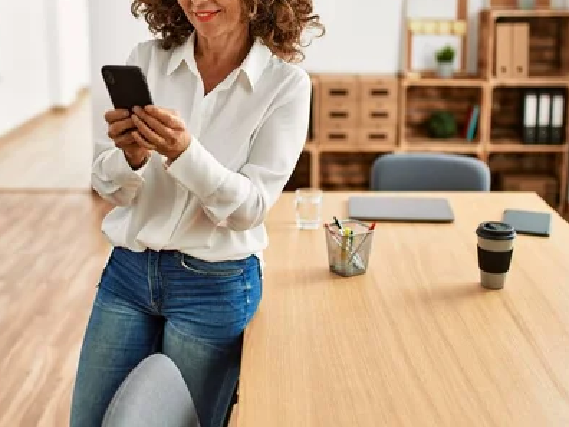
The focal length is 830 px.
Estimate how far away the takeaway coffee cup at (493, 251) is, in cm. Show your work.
Edge pixels: (494, 220), (494, 289)
Real size ≈ 16.2 cm
Apparent size = 289 - 220 = 69 px
Depth = focal length · real size / apparent size = 830 · 16.2 / 69 = 194.9 cm
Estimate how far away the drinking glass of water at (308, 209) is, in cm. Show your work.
Edge pixels: (308, 188), (308, 229)
Real size ≈ 11.8 cm
Apparent size = 229 - 188 = 41 px
Depth = focal length · real size / apparent size = 830 · 11.8 / 41 = 238.9 cm
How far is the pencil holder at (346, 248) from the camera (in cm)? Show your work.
Edge pixels: (349, 219), (349, 277)
Real size ≈ 14.3 cm
Apparent size = 277 - 219 = 58 px
Depth = focal length · real size / apparent size = 830 · 14.3 / 58 = 204.6 cm
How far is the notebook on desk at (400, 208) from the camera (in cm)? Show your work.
Edge pixels: (347, 208), (452, 210)
Real size ≈ 32.1 cm
Apparent size = √((452 - 347)² + (210 - 208)²) = 105 px
Depth = focal length · real size / apparent size = 830 · 32.1 / 105 = 253.7 cm
